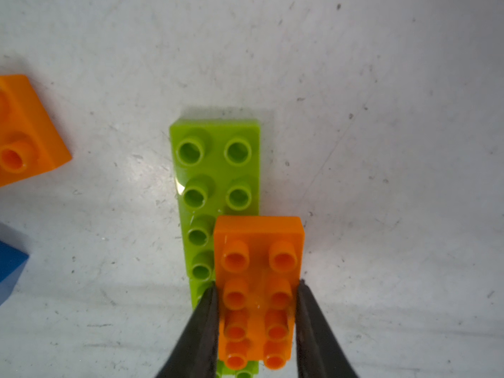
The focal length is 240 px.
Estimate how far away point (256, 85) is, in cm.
8.7
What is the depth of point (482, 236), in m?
0.113
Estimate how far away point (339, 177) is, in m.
0.100
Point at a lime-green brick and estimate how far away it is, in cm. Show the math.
Position in the image: (216, 147)
Edges: (179, 213), (258, 213)
Size in pixels = 258 − 179 = 79 px
Physical size ≈ 3.0 cm
Distance = focal length × physical size ÷ size in pixels = 240 × 3.0 ÷ 79 = 9.1 cm
